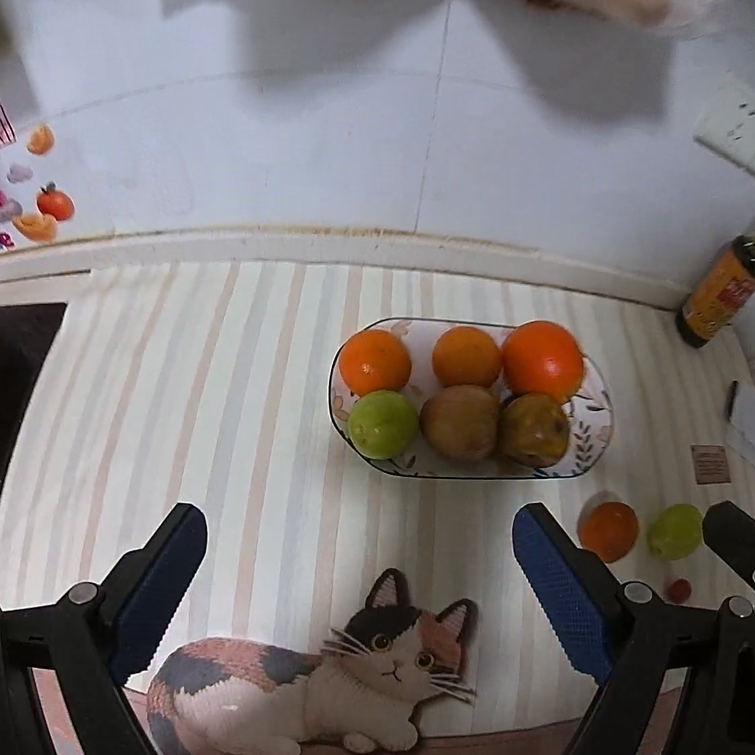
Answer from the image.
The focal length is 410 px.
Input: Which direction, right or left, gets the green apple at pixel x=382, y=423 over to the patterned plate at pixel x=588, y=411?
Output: right
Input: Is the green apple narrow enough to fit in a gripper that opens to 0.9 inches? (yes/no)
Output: No.
